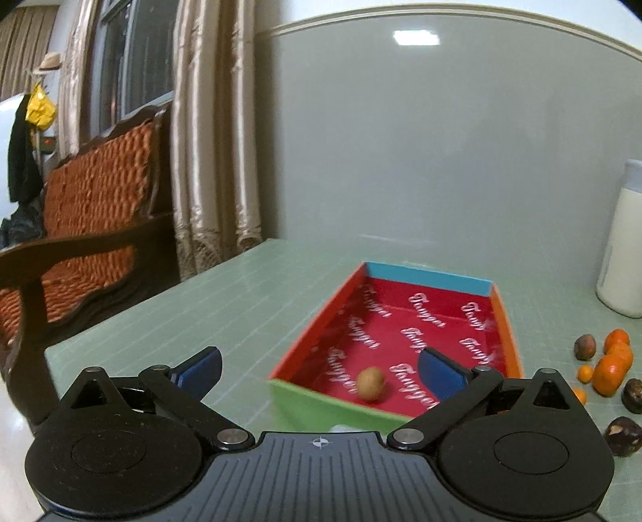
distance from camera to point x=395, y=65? Its depth is about 485mm.
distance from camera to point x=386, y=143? Looks like 557mm.
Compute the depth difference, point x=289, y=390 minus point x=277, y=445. 115mm more distance.
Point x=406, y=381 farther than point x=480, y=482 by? Something like 212mm.
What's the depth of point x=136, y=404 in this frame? Looks like 79mm.
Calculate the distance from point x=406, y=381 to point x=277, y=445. That's roughly 221mm.
